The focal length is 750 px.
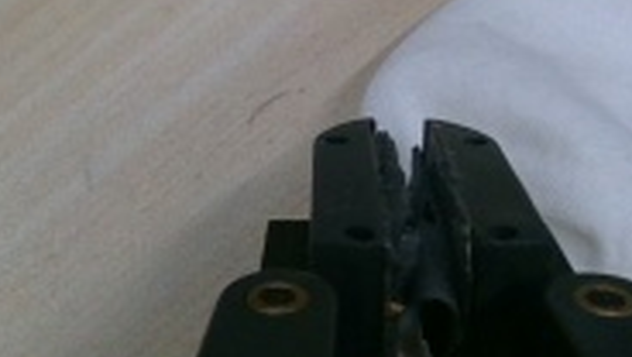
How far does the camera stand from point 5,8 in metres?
0.134

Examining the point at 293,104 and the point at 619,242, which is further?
the point at 293,104

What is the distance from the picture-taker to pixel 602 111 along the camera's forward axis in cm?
10.9

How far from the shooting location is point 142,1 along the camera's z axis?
0.451ft

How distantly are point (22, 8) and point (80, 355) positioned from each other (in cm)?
6.3

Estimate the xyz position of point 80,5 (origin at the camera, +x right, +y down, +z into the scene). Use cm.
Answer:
(-4.3, -3.2, 13.6)

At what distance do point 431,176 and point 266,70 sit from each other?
5.2 cm

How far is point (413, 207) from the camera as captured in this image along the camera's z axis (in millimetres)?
91

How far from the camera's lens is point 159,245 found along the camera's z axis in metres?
0.121

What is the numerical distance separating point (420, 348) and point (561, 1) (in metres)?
0.068

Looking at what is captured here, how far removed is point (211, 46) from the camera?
0.135 m

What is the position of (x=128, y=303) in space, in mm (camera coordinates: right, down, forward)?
(-29, 19, 117)

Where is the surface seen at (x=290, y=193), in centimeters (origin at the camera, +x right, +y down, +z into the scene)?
(-0.4, 0.3, 12.6)

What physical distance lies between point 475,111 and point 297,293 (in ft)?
0.153

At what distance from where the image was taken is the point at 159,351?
0.115m

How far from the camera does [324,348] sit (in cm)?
6.4

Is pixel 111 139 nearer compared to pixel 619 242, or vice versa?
pixel 619 242

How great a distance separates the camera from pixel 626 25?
0.399ft

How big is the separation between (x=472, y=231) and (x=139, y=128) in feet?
0.234
